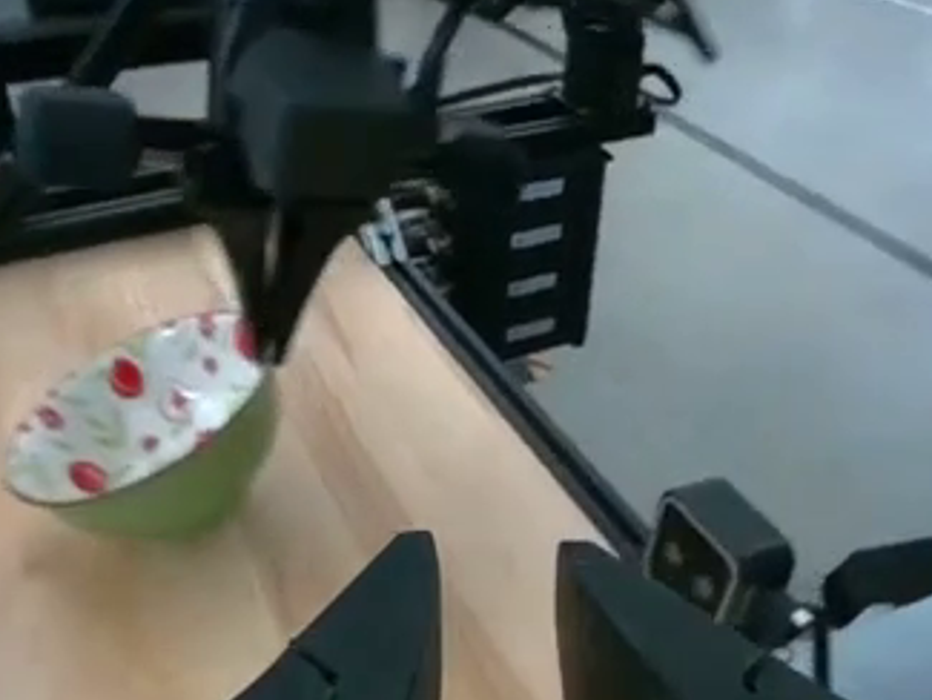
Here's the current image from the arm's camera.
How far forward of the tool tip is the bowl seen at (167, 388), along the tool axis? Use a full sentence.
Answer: The approach depth from the fingertips to the bowl seen at (167, 388) is about 0.309 m.
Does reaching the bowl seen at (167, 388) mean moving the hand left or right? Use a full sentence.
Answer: To bring the tool in line with the bowl seen at (167, 388), nudge it left.
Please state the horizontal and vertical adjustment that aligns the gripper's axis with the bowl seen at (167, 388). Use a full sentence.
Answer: In the gripper's frame, pointing the fingers straight at the bowl seen at (167, 388) calls for a shift of 0.128 m to the left and 0.078 m down.
